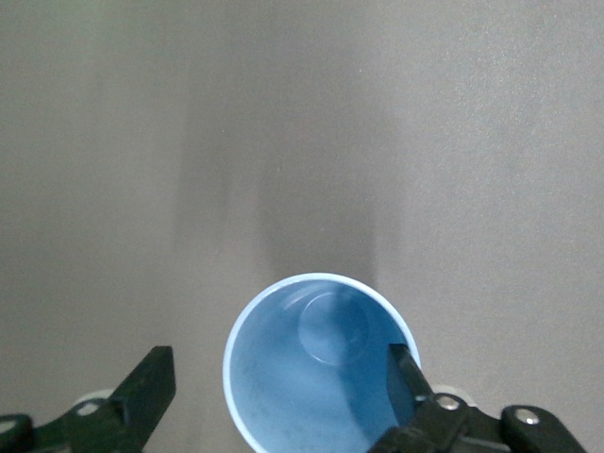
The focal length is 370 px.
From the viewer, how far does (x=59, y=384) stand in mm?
284

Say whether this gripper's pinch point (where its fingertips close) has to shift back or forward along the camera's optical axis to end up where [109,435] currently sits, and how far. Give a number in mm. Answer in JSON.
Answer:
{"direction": "back", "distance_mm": 76}

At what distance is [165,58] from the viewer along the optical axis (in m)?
0.297

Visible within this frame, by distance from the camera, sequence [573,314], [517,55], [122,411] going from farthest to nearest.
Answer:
[517,55] → [573,314] → [122,411]

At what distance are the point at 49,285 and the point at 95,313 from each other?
5.0 cm

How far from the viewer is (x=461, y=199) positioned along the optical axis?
24.2 centimetres

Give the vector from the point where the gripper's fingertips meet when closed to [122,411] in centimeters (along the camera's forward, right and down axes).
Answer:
(-5.4, -4.5, -0.7)

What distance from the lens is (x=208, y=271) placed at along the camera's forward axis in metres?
0.271

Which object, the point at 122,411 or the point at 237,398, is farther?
the point at 237,398

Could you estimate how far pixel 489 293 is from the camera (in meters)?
0.232

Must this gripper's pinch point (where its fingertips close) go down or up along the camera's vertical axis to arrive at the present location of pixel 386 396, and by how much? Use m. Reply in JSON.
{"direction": "down", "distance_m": 0.025}

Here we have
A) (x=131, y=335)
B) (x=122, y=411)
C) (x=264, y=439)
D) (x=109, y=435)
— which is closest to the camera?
(x=109, y=435)

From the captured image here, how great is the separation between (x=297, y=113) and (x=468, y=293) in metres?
0.172

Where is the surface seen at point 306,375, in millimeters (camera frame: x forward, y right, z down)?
(222, 1, 88)

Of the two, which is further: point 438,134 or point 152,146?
point 152,146

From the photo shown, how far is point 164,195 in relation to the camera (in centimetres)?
28.4

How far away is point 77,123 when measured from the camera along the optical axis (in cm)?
30.7

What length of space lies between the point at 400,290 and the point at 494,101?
0.464ft

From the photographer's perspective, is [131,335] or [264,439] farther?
[131,335]

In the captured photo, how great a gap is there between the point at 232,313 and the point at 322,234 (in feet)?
0.284

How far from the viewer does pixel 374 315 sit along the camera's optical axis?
23.0cm

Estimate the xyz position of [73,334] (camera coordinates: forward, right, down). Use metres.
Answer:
(0.286, -0.183, 0.082)

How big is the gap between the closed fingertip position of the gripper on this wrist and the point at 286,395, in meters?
0.042

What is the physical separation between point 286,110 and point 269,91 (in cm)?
2.2

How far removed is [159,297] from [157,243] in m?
0.041

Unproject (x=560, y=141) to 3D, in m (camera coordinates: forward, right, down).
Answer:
(0.233, 0.164, -0.058)

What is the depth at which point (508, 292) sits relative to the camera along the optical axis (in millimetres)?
230
